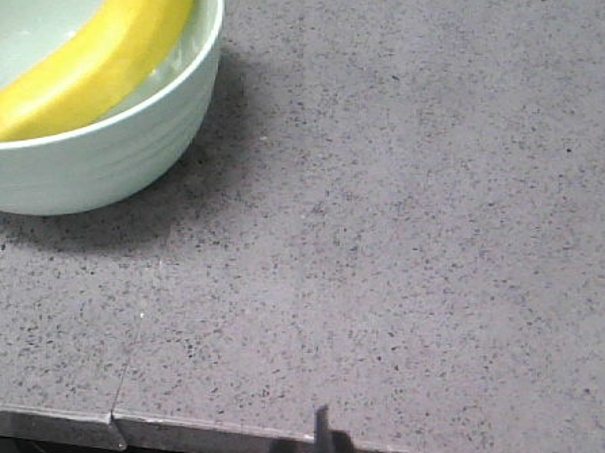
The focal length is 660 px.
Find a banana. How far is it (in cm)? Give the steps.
Pixel: (64, 92)
Opposite edges: (60, 48), (111, 107)
Apparent size = √((111 - 60)² + (107 - 48)²) = 78 px
Actual size ≈ 4.0 cm
Depth = focal length × actual size / apparent size = 660 × 4.0 / 78 = 33.8 cm
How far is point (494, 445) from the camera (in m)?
0.313
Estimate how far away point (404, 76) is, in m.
0.458
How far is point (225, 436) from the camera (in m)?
0.319
